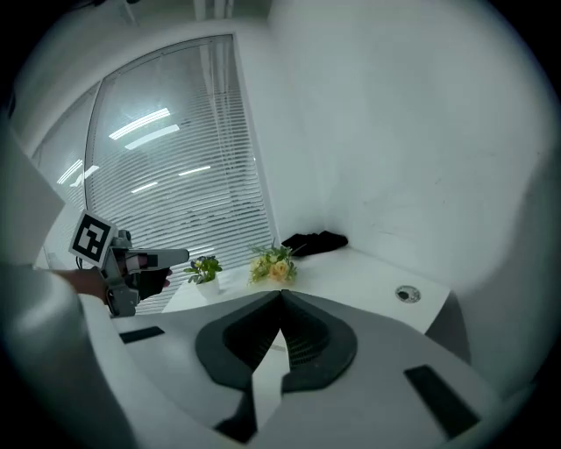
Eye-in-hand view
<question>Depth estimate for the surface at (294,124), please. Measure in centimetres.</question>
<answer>about 62cm</answer>
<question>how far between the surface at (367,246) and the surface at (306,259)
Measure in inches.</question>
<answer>about 10in</answer>
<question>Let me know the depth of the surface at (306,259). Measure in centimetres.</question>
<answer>about 57cm</answer>
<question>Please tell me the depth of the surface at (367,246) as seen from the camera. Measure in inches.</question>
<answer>about 18in</answer>
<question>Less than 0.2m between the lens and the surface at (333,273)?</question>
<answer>no</answer>
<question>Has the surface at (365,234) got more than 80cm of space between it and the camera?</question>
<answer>no</answer>
